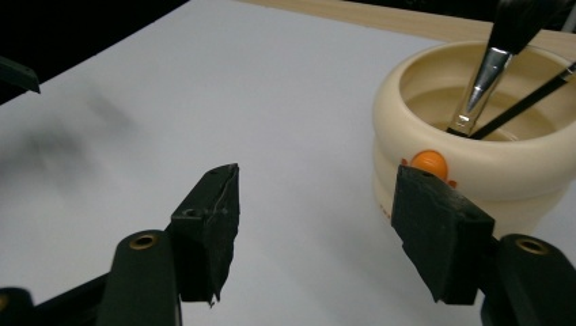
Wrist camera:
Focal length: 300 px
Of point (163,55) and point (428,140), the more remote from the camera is point (163,55).
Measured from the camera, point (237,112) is 333 mm away.
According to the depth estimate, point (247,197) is 252 mm from the camera.
